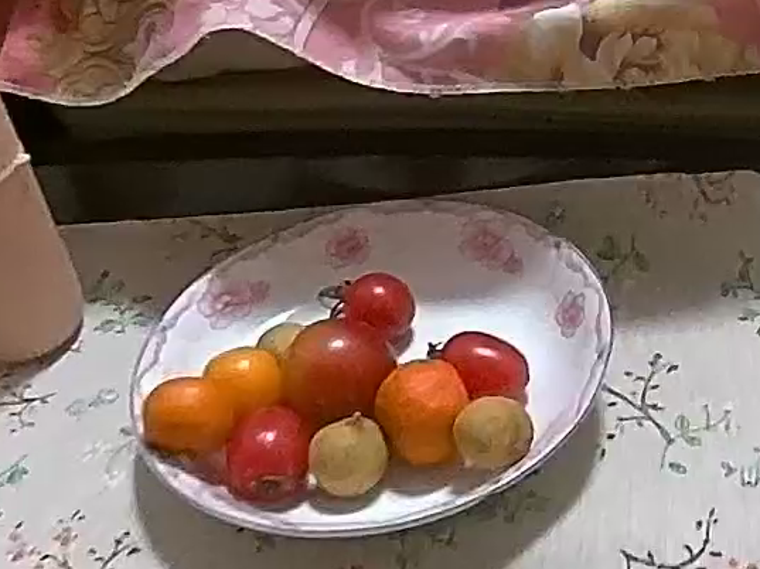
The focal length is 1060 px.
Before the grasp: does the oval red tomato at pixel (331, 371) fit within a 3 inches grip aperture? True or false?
True.
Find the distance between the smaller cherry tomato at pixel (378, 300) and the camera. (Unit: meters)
0.414 meters.
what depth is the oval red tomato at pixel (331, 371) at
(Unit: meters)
0.376 meters.
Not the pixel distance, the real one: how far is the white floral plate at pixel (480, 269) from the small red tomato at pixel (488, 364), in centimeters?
7.4 centimeters.
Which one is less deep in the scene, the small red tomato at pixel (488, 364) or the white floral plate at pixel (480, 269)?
The small red tomato.
